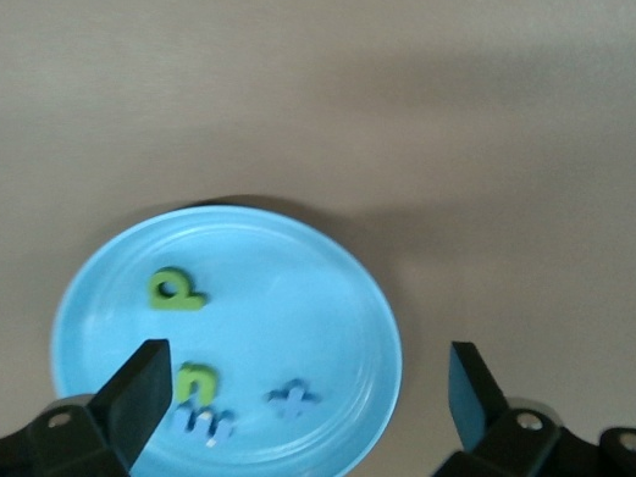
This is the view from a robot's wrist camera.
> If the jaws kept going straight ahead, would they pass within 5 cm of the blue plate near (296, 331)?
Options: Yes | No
Yes
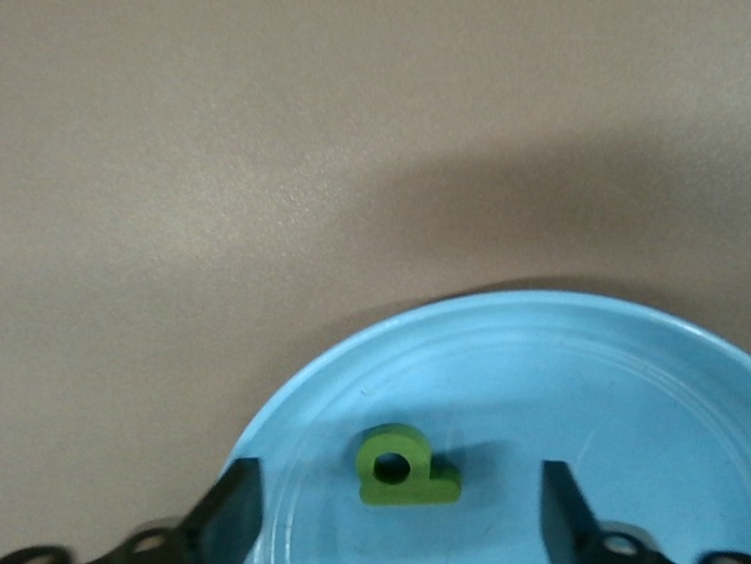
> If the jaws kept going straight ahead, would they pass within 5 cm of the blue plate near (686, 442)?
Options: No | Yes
No
